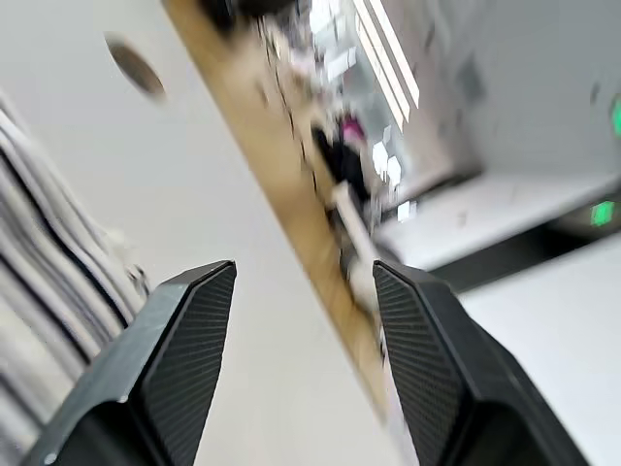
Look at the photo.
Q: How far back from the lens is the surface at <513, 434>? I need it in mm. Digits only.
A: 47
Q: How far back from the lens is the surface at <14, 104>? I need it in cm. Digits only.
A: 14.6
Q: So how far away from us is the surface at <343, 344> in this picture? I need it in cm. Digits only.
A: 45.3
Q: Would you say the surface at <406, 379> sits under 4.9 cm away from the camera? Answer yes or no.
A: No.
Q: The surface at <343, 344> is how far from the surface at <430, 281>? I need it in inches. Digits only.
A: 15.8
